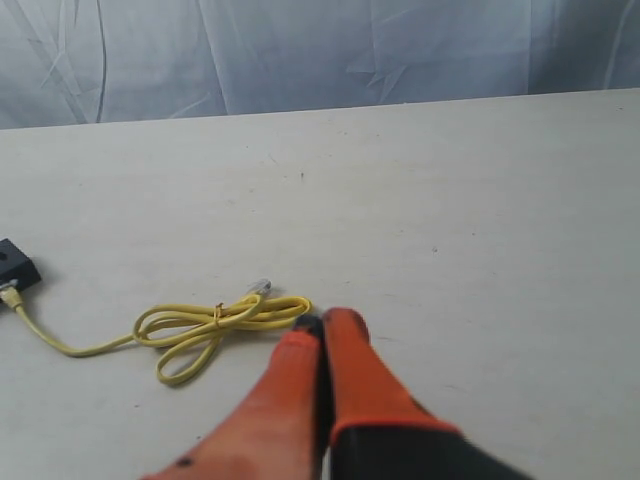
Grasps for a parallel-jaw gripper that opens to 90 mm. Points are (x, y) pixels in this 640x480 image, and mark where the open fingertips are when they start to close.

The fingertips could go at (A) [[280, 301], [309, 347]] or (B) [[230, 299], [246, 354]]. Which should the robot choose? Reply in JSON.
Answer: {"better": "B", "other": "off_balance"}

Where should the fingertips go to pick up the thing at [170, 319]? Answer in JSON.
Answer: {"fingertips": [[207, 301], [233, 361]]}

